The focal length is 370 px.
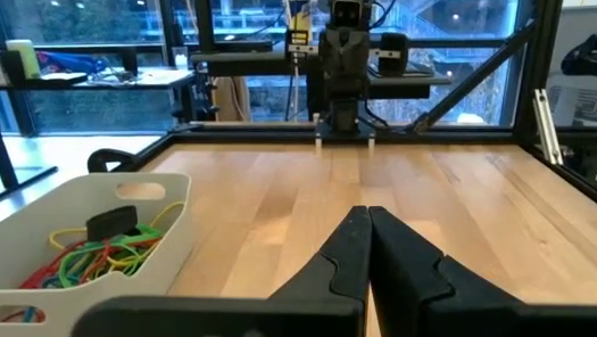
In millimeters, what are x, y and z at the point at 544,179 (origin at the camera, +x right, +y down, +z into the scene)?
(390, 17, 556)

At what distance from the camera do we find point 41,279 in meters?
0.332

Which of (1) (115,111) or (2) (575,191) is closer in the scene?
(2) (575,191)

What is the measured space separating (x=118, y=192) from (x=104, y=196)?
16mm

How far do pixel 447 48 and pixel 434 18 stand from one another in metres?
0.252

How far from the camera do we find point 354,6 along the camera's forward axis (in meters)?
0.542

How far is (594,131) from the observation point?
672mm

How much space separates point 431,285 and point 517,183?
57.5 cm

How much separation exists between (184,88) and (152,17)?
997mm

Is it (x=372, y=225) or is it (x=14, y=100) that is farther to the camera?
(x=14, y=100)

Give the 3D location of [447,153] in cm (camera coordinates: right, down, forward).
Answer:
(28.5, -2.9, 68.3)

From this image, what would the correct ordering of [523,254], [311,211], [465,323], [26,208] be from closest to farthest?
[465,323], [26,208], [523,254], [311,211]

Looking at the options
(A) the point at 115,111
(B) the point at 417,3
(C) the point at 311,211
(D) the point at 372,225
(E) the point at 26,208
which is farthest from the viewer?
(A) the point at 115,111

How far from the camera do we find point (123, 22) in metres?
2.986

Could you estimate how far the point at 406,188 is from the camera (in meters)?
0.548

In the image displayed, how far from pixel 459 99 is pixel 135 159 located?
0.617m

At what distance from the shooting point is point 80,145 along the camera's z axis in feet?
11.655

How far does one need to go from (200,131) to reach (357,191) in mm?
436

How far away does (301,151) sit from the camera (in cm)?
72.2

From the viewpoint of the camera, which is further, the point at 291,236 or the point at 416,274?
the point at 291,236

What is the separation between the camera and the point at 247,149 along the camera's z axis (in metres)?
0.741

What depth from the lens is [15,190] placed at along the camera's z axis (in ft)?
9.042

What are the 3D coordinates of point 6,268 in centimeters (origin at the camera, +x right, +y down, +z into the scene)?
(-25.4, 8.7, 33.8)
